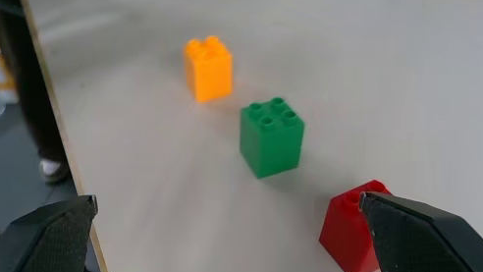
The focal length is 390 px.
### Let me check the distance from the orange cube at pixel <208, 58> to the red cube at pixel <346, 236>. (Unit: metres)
0.177 m.

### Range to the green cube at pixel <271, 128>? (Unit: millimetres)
243 mm.

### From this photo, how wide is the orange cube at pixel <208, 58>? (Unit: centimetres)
4.0 cm.

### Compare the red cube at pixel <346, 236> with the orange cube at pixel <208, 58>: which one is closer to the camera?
The red cube.

